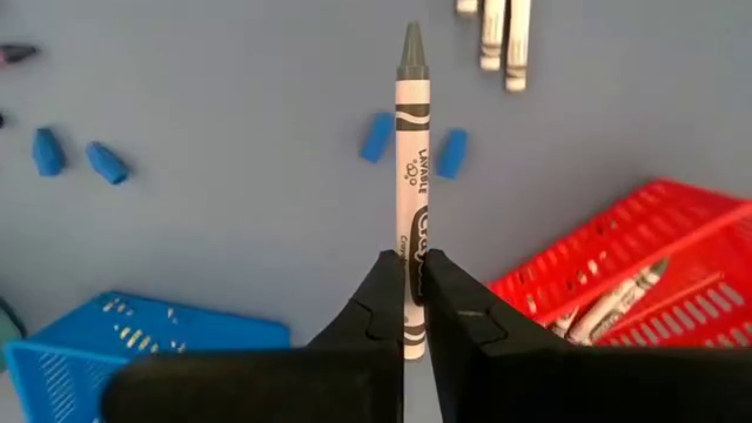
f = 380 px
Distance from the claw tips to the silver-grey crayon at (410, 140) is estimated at 39 millimetres.
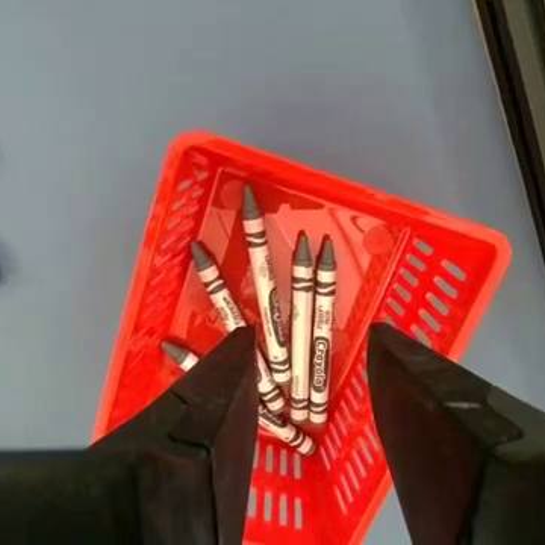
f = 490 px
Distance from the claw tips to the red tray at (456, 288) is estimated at 86 millimetres.
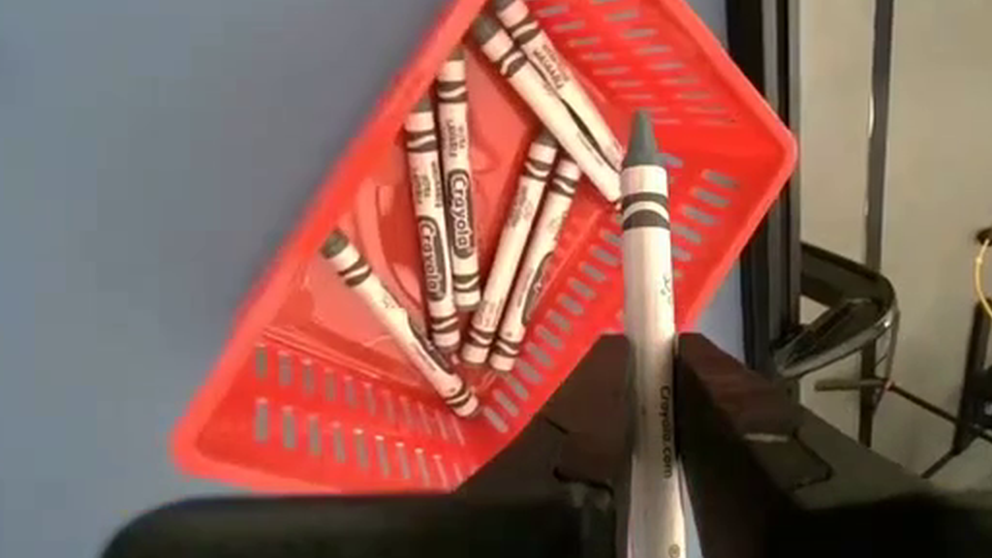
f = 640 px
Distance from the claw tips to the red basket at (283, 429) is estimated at 104 millimetres.
